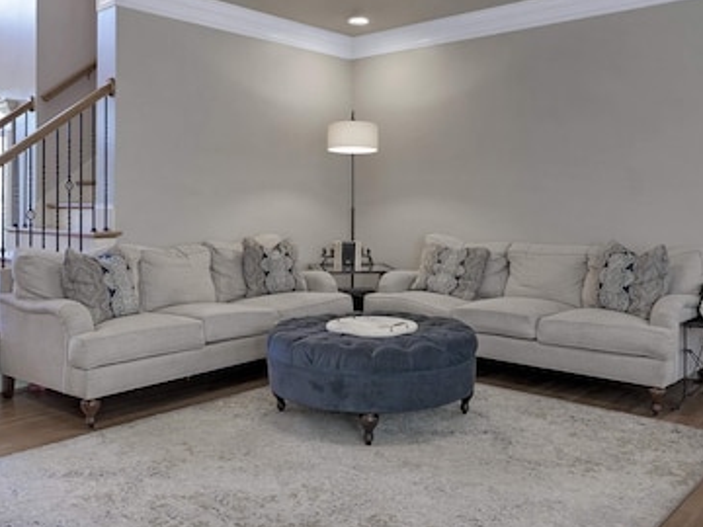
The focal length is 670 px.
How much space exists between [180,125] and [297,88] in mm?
1226

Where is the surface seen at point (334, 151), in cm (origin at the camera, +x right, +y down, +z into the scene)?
(-12, -95, 575)

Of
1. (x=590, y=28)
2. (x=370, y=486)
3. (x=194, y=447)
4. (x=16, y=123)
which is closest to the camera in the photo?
(x=370, y=486)

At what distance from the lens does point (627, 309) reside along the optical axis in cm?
416

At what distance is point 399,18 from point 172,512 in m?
4.34

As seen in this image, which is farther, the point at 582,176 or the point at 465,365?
the point at 582,176

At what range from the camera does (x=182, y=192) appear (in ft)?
17.5

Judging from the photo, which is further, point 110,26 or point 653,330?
point 110,26

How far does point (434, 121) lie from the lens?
5.88 meters

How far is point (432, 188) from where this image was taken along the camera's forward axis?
5.94 meters

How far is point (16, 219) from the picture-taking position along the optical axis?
6.86 meters

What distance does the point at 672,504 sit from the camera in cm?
259

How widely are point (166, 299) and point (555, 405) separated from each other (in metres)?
2.62

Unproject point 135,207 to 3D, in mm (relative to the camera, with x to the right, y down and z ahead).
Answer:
(-1535, -407, 5100)

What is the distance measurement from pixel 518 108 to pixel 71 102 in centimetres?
388

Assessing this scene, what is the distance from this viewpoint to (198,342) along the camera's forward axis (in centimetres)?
430

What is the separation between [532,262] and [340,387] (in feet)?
7.16

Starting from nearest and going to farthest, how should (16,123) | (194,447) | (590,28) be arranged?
1. (194,447)
2. (590,28)
3. (16,123)

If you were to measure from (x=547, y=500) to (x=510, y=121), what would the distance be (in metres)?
3.46

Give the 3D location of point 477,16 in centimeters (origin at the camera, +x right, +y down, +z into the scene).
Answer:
(104, -204, 542)

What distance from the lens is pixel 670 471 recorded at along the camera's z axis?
2917mm

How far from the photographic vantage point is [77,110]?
4819 millimetres

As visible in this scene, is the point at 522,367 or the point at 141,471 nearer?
the point at 141,471
